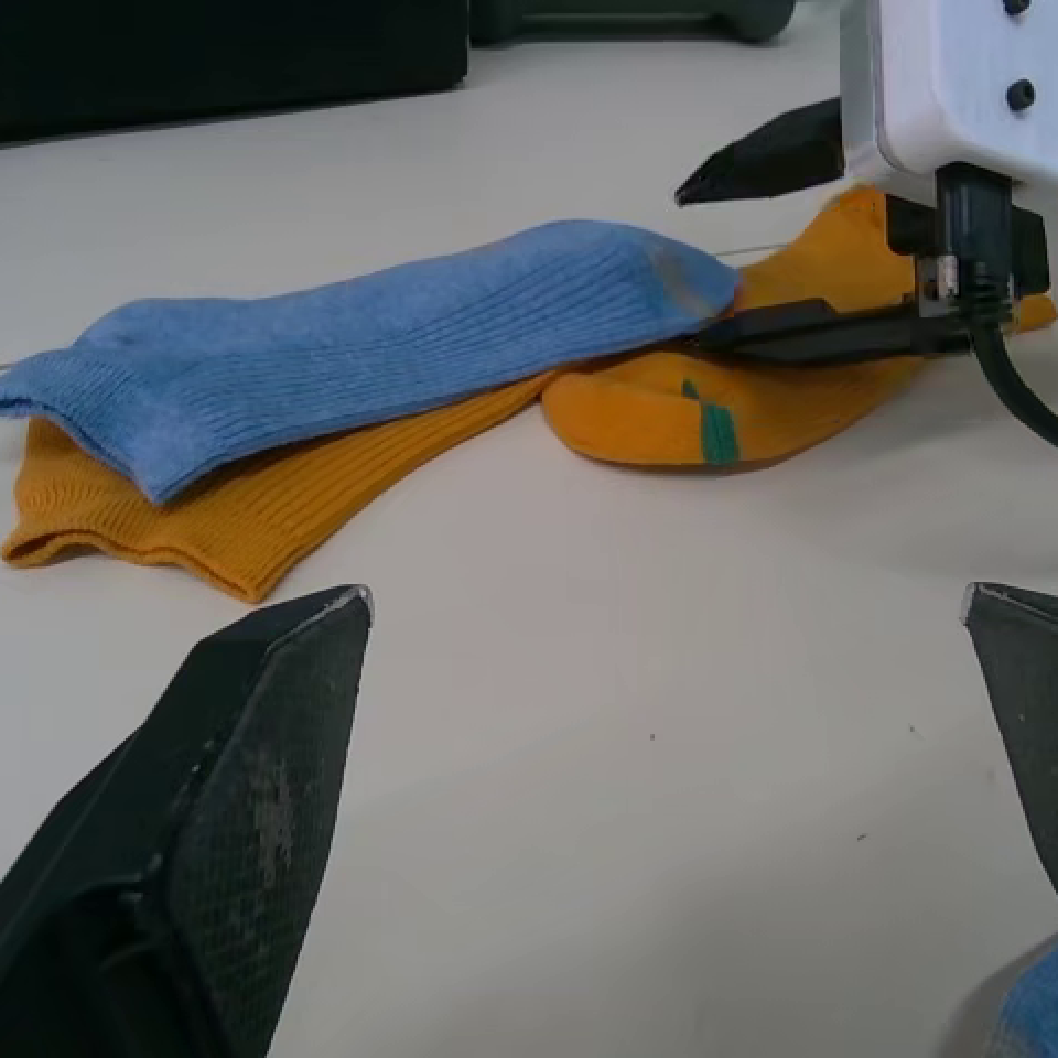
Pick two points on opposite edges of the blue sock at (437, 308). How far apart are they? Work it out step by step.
Real size ≈ 18.4 cm
Edge pixels: (65, 429), (659, 237)
Size in pixels = √((659 − 65)² + (429 − 237)²) = 624 px
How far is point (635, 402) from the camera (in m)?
0.243
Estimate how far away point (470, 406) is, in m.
0.253
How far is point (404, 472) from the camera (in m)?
0.237
